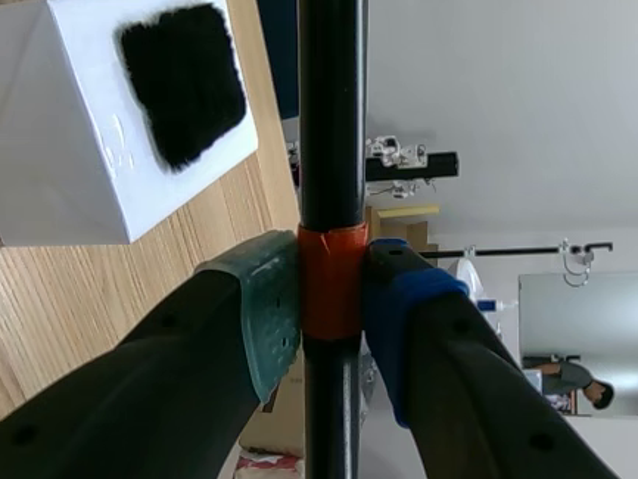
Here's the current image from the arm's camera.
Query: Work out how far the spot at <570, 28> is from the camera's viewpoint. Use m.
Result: About 1.506 m.
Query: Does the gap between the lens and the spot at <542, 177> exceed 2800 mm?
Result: no
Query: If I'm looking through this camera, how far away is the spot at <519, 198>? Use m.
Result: 2.357 m or so.
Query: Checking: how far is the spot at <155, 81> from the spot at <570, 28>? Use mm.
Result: Somewhere around 1516 mm.
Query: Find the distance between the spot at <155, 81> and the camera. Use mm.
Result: It's roughly 299 mm from the lens.
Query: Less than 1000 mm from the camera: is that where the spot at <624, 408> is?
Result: no
